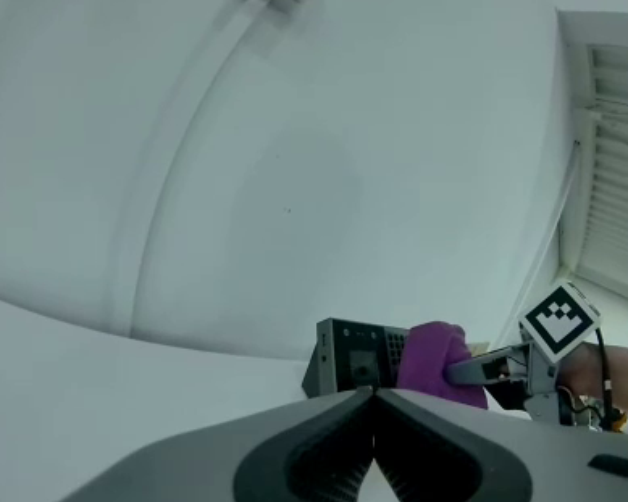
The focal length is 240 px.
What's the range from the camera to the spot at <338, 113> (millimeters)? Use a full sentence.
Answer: The camera sees the spot at <338, 113> at a depth of 356 mm.
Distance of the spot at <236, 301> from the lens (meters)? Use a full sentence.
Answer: Measured from the camera, the spot at <236, 301> is 0.371 m away.
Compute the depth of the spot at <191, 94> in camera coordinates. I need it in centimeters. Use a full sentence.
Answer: In this image, the depth of the spot at <191, 94> is roughly 26.6 cm.
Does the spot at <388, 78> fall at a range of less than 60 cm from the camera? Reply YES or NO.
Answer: YES
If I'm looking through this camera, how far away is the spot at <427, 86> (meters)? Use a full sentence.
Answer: Measured from the camera, the spot at <427, 86> is 0.406 m away.
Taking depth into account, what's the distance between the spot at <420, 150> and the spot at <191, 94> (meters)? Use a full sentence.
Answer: The actual distance between the spot at <420, 150> and the spot at <191, 94> is close to 0.406 m.
